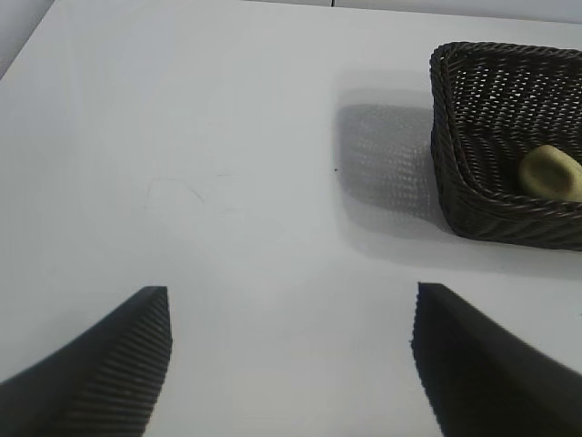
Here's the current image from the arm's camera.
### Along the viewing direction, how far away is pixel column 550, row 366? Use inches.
~3.2 inches

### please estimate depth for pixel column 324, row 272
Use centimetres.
~40.0 centimetres

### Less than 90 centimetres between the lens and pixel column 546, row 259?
Yep

